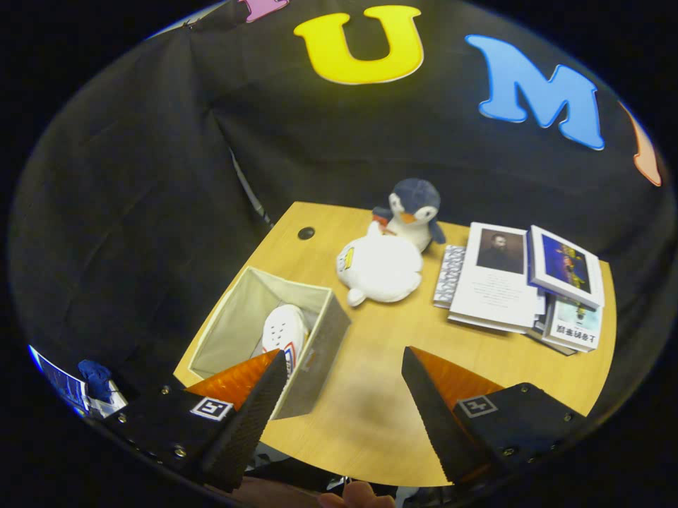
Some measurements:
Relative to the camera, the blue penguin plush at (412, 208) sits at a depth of forty-one centimetres.
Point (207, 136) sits seventy-six centimetres from the camera.
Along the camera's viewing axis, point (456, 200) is fifty-seven centimetres out.
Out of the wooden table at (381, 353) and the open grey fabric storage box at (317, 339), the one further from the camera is the wooden table.
